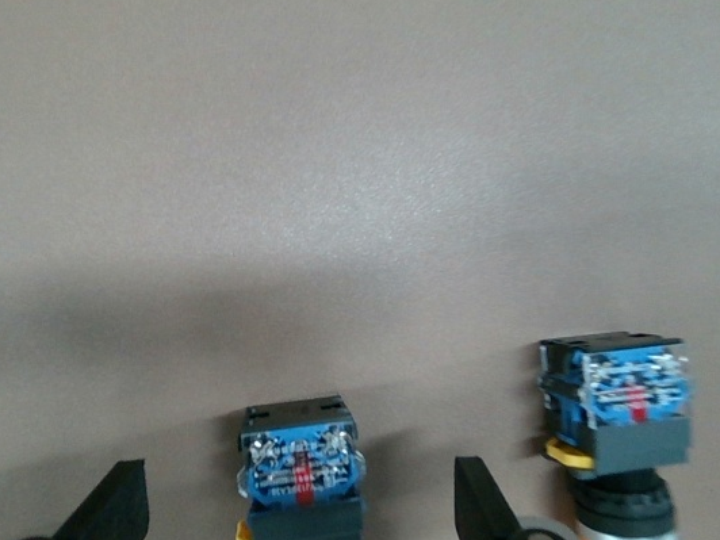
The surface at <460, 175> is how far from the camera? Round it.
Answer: The surface at <460, 175> sits about 18 cm away.
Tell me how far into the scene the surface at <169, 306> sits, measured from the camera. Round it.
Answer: Close to 16 cm.
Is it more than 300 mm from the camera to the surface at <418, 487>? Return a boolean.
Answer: false
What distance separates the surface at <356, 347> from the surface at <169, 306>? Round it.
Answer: Estimated: 6 cm.
